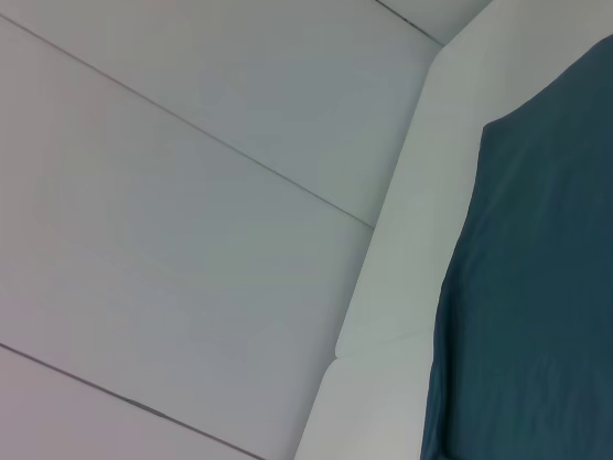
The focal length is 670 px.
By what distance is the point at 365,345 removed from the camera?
82.5 cm

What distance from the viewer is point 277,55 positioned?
1.03m

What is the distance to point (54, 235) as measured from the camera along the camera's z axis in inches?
33.29

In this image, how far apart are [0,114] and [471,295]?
2.050 ft

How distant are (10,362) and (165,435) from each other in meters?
0.20

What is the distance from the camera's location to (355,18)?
1094 mm

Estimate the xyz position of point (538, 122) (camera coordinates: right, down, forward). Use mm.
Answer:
(236, -109, 678)

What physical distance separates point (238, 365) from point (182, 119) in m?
0.35

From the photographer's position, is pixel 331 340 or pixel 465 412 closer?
pixel 465 412

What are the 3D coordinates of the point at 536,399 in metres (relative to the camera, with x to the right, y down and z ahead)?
(0.170, 0.126, 0.493)

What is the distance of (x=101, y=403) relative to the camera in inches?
31.98

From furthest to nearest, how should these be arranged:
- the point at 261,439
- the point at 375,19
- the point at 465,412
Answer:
the point at 375,19, the point at 261,439, the point at 465,412

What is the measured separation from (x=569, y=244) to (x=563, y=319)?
70mm

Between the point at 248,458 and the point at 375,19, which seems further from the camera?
the point at 375,19

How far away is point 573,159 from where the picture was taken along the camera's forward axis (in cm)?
59.7

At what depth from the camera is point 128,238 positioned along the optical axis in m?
0.88

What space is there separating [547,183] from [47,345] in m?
0.59

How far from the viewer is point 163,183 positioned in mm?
912

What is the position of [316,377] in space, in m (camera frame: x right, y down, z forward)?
(0.014, 0.202, 0.912)

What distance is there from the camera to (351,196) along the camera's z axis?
3.313 feet

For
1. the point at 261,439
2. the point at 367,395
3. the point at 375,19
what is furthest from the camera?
the point at 375,19

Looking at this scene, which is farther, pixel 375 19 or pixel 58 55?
pixel 375 19

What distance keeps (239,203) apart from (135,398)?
293mm
